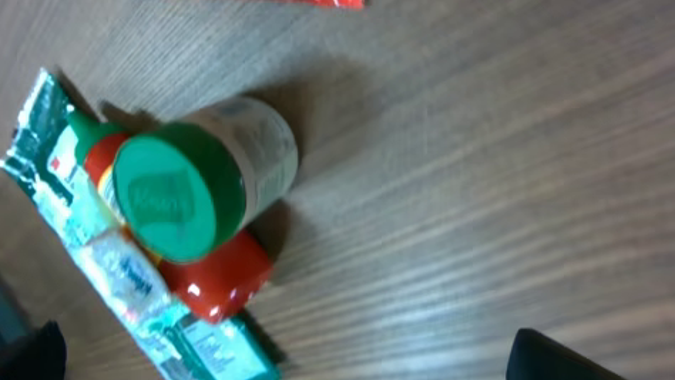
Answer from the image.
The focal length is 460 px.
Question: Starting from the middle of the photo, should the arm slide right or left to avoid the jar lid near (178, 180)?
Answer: right

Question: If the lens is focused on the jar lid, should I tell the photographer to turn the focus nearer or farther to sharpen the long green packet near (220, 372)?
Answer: farther

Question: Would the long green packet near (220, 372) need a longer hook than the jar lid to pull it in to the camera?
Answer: yes

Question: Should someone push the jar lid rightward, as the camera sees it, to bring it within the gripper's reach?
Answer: yes

